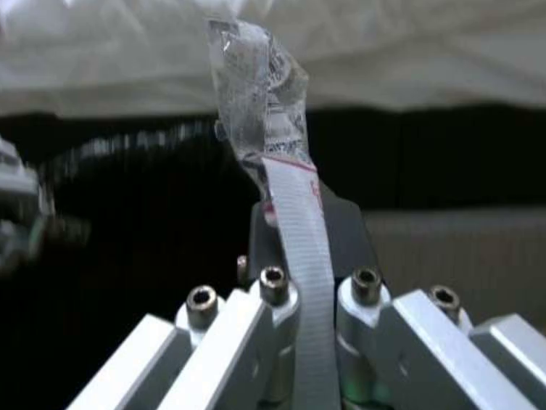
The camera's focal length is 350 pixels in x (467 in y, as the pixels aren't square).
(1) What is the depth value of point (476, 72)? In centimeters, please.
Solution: 51.2 centimeters.
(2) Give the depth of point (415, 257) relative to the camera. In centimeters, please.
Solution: 57.6 centimeters.
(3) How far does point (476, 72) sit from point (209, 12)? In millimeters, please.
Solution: 384 millimeters.
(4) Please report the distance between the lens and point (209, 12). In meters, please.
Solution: 0.429 meters.
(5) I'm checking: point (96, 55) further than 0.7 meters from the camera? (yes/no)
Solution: No.
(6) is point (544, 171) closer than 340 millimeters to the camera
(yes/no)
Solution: No.
